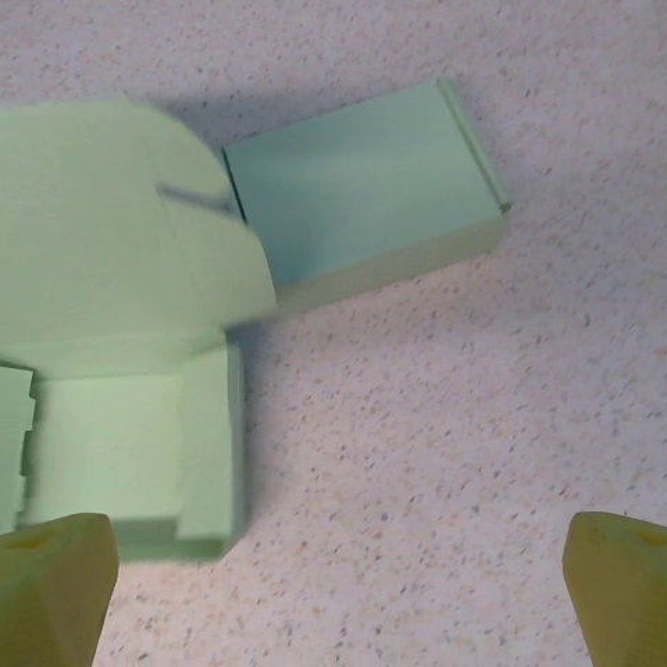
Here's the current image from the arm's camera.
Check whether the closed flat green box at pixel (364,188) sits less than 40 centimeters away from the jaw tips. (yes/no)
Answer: Yes
